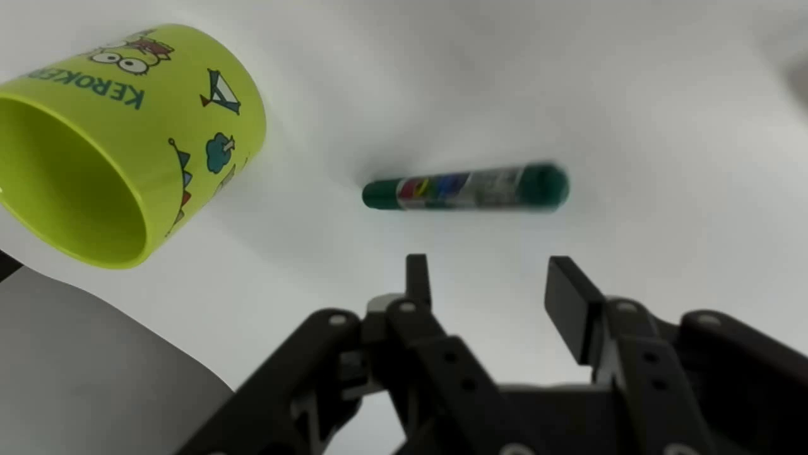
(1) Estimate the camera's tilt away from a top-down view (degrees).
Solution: 42
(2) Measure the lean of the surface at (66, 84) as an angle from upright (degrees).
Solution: 2
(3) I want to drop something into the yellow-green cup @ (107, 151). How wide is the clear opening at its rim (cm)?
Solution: 7.7
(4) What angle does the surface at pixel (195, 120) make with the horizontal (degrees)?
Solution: 88
